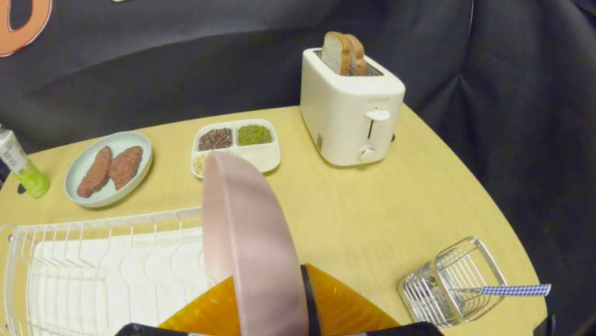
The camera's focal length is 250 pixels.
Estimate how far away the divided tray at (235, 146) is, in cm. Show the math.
True size ≈ 17.7 cm
Edges: (191, 152), (279, 143)
Apparent size = √((279 - 191)² + (152 - 143)²) = 88 px
Distance = focal length × true size / apparent size = 250 × 17.7 / 88 = 50.3 cm
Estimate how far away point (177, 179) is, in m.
0.439
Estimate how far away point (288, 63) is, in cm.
60.1
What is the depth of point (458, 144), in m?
0.823
